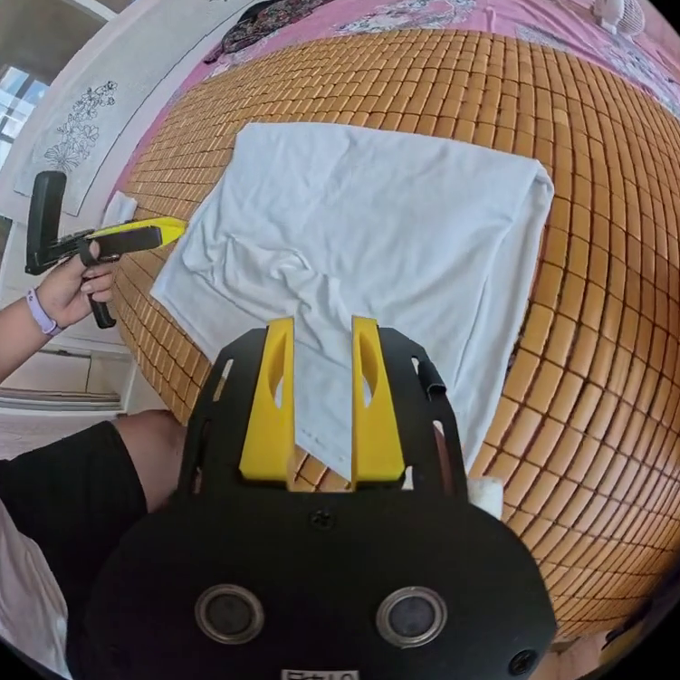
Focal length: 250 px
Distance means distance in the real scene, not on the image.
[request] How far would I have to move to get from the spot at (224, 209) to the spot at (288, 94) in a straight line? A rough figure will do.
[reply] 254 millimetres or so.
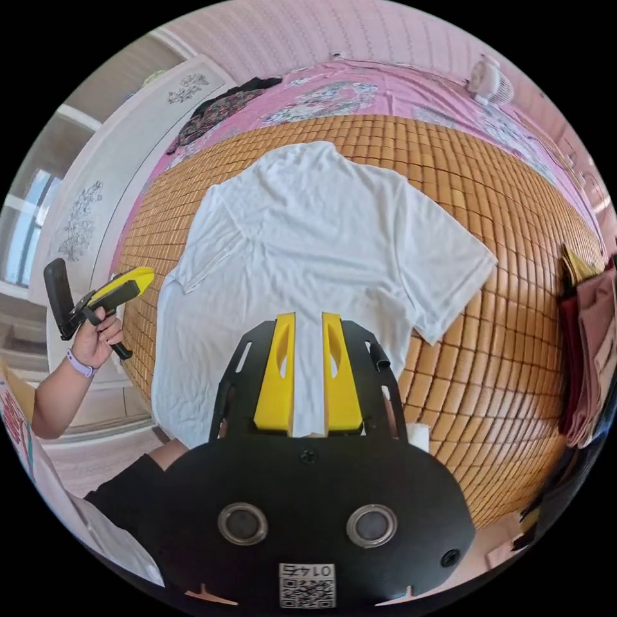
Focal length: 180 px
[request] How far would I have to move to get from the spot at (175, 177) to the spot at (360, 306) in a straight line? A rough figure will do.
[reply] 750 millimetres or so.
